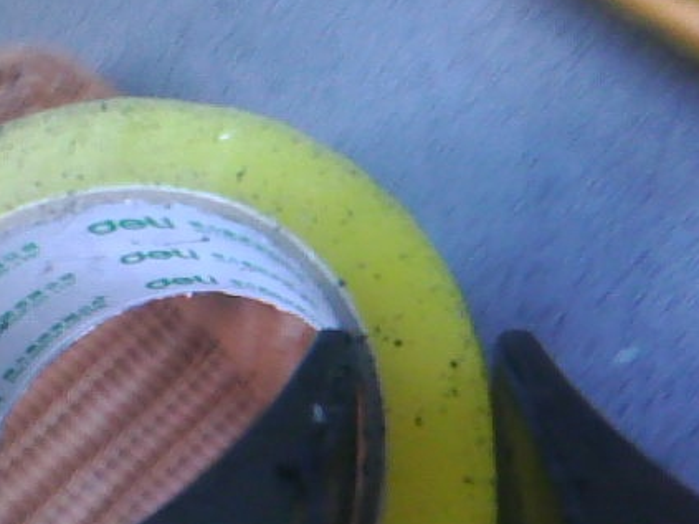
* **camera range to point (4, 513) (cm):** 29.5
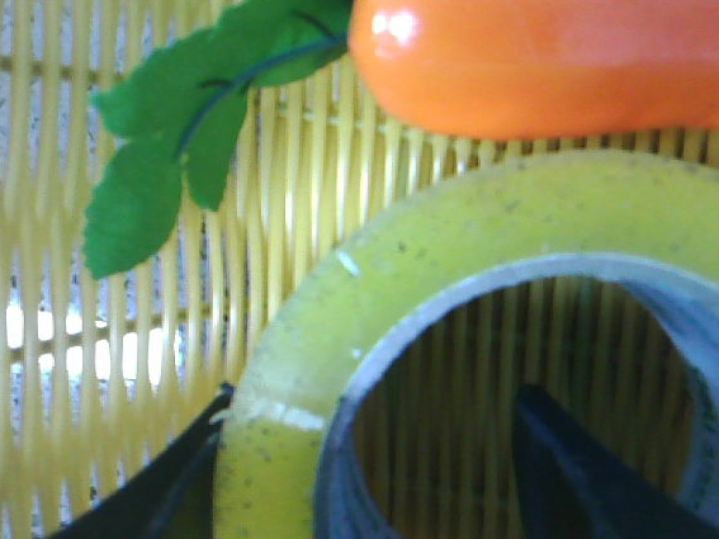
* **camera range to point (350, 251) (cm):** 9.2
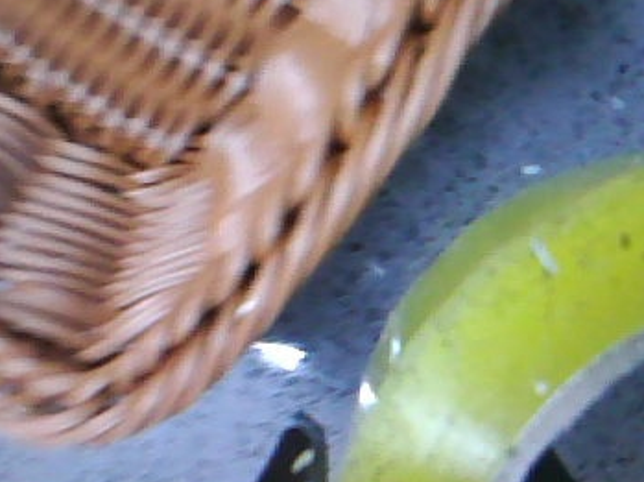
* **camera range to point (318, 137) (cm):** 15.0
